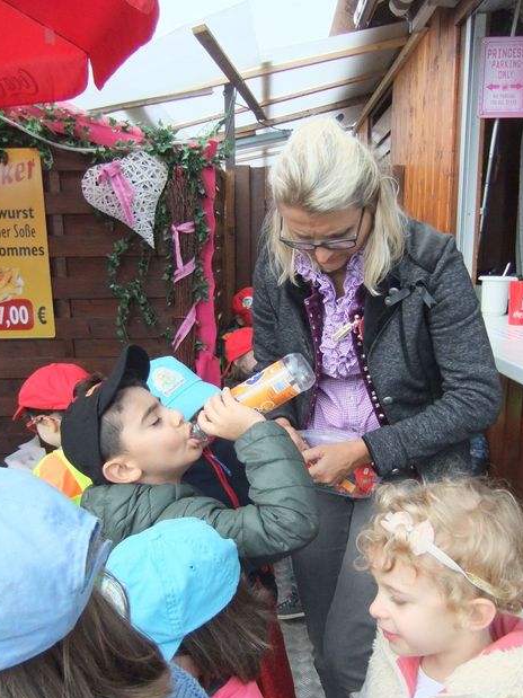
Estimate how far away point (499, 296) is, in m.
3.422
